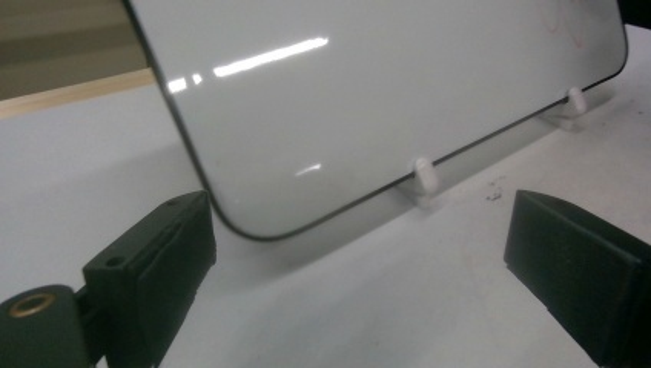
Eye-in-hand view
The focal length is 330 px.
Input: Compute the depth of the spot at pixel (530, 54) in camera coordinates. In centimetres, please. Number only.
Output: 25.5
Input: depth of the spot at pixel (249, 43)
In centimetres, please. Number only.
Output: 17.1
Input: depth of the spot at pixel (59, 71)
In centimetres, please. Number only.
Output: 111.2
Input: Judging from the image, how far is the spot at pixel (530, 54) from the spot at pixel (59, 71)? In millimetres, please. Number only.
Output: 1388
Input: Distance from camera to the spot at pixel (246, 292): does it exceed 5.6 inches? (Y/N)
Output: Y
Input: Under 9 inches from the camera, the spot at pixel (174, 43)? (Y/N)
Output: Y
